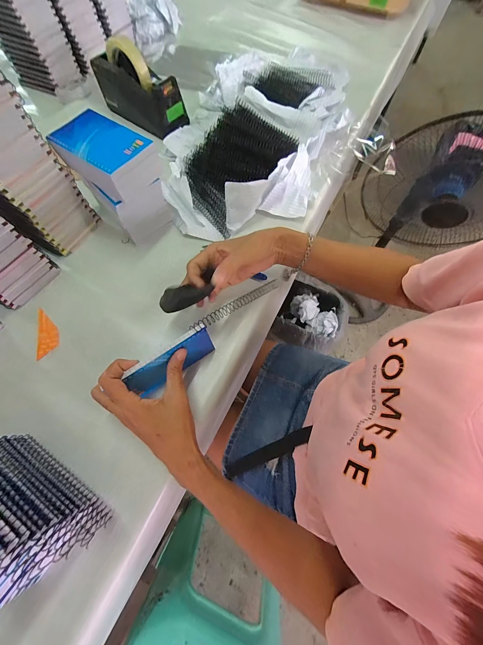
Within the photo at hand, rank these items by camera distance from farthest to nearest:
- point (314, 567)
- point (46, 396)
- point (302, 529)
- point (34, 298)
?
point (34, 298) > point (46, 396) > point (302, 529) > point (314, 567)

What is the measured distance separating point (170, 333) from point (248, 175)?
0.309m

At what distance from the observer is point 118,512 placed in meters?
0.305

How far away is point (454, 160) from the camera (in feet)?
2.039

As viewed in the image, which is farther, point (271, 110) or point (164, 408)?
point (271, 110)

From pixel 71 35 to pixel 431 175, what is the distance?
0.879m

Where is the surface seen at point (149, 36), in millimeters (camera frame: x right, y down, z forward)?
(-239, -740, 692)

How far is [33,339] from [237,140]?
0.481 meters

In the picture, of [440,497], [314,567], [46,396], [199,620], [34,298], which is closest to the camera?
[440,497]

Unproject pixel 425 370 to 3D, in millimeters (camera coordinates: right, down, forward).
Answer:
(156, 41, 227)

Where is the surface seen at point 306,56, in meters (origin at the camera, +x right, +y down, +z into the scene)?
(0.162, -0.658, 0.662)

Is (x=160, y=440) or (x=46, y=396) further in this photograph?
(x=46, y=396)

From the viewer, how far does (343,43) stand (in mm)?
689

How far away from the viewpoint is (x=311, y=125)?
0.522 meters

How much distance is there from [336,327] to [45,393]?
0.788m

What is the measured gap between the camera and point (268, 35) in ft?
2.398

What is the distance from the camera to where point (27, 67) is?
586 millimetres

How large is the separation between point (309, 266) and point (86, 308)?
349 millimetres

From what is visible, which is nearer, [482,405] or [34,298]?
[482,405]

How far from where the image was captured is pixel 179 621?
456mm

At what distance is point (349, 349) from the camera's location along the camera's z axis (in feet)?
3.906

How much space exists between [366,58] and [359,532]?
3.224ft

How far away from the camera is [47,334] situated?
0.396 metres
